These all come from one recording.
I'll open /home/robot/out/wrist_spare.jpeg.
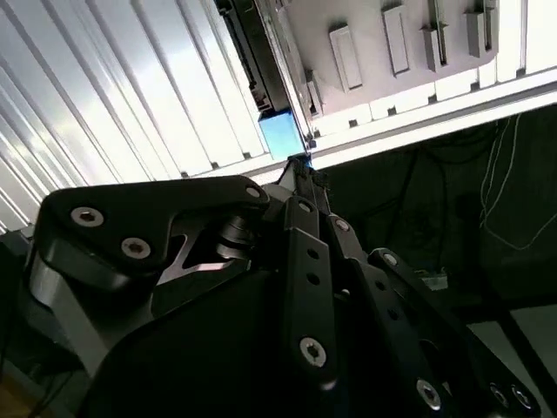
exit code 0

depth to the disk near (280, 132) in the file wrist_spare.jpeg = 20.2 centimetres
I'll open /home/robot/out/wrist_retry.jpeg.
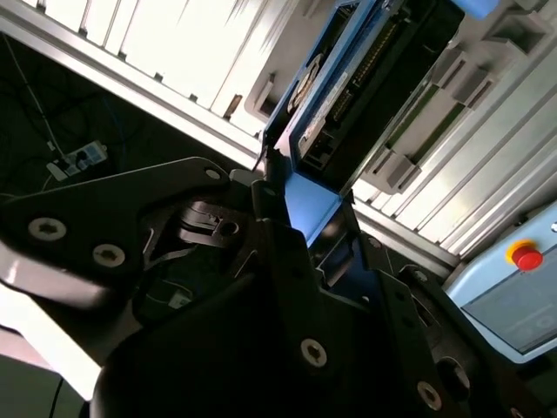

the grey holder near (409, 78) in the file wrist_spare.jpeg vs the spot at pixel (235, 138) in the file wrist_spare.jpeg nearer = The grey holder near (409, 78) in the file wrist_spare.jpeg
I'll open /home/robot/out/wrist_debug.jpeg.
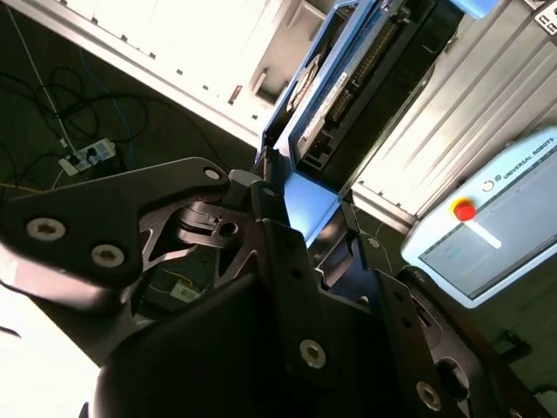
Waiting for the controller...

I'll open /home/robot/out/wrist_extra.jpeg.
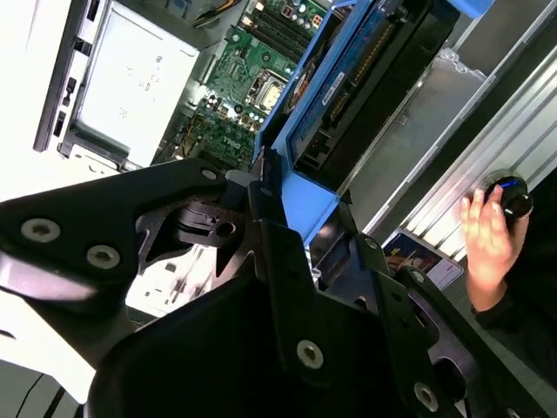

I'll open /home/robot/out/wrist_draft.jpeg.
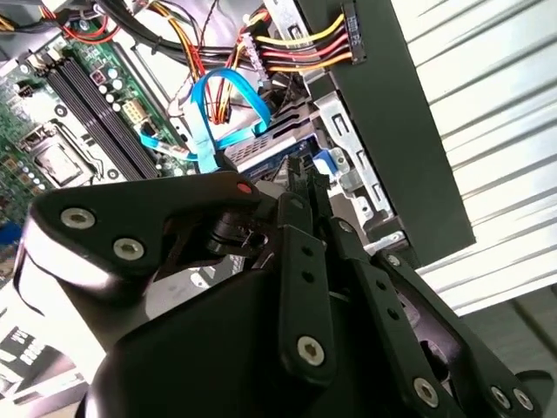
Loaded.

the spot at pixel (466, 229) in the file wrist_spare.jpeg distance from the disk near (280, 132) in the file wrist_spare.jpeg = 144.6 centimetres
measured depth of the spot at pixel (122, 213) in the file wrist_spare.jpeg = 7.9 centimetres
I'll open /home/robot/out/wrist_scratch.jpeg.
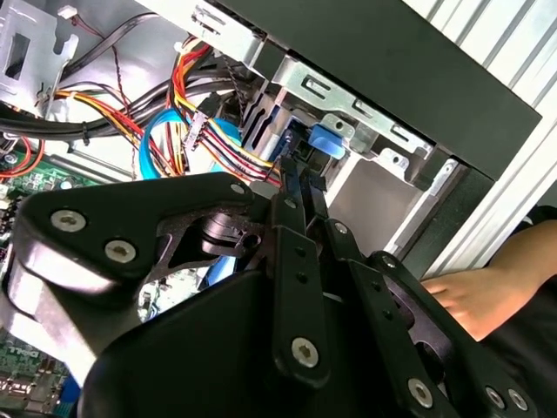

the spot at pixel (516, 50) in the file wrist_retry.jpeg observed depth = 30.0 centimetres
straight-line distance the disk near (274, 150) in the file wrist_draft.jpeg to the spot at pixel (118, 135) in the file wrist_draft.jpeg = 20.2 centimetres
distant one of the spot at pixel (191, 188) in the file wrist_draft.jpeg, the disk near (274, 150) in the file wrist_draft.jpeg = The disk near (274, 150) in the file wrist_draft.jpeg
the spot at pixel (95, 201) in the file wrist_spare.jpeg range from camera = 7.8 centimetres
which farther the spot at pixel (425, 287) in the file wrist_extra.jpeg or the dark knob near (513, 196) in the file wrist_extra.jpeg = The dark knob near (513, 196) in the file wrist_extra.jpeg
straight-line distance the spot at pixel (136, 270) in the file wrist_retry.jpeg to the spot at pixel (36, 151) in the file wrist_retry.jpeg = 148.8 centimetres
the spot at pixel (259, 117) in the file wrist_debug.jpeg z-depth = 50.5 centimetres
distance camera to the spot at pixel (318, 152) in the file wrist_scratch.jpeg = 16.8 centimetres
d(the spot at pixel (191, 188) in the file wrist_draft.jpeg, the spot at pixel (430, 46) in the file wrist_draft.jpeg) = 30.9 centimetres
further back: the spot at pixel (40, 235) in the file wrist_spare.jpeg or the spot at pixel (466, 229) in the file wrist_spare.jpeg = The spot at pixel (466, 229) in the file wrist_spare.jpeg
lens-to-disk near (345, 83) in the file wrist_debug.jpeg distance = 12.7 centimetres
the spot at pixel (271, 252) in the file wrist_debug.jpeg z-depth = 8.5 centimetres
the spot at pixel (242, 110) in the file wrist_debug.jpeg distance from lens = 49.9 centimetres
